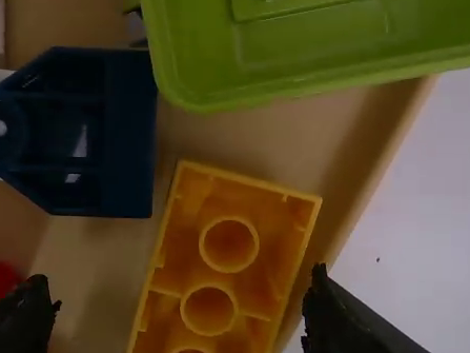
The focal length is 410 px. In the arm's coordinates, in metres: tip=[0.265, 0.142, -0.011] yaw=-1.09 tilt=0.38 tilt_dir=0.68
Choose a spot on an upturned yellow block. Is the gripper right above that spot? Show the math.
Upturned yellow block: pixel (209, 308)
Where the gripper would land: (176, 299)
Gap right in the image ≈ 0.008 m
Gap up in the image ≈ -0.003 m
Image right, in the arm's axes = (cos(yaw), sin(yaw)) = (cos(-1.09), sin(-1.09)) = (0.462, -0.887)
Image up, in the arm's axes = (-sin(yaw), cos(yaw)) = (0.887, 0.462)
Move = gap right × image right + gap up × image up = 0.008 × (0.462, -0.887) + (-0.003) × (0.887, 0.462) = (0.001, -0.008) m
New position = tip + move = (0.265, 0.142) + (0.001, -0.008) = (0.266, 0.134) m
Length of the move = √(0.001² + (-0.008)²) = 0.008 m
Lined up (within 0.02 m)? 0.008 < 0.02, so yes
